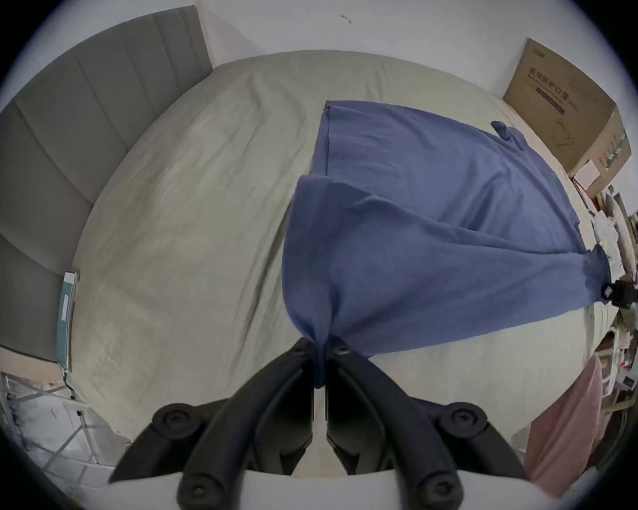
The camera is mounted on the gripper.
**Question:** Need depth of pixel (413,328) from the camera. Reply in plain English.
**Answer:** Its depth is about 5.6 in.

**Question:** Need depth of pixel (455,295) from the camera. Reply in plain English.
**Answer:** Its depth is about 5.9 in.

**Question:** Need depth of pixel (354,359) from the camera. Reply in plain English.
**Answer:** Its depth is about 3.1 in.

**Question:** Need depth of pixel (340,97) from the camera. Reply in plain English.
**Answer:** Its depth is about 11.9 in.

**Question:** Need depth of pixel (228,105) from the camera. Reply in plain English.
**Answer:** Its depth is about 12.1 in.

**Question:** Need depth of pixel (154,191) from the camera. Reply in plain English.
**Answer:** Its depth is about 8.6 in.

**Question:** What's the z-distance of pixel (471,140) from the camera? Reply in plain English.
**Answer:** It's 10.0 in away.

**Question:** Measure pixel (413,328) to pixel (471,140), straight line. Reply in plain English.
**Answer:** Estimated: 13.8 in.

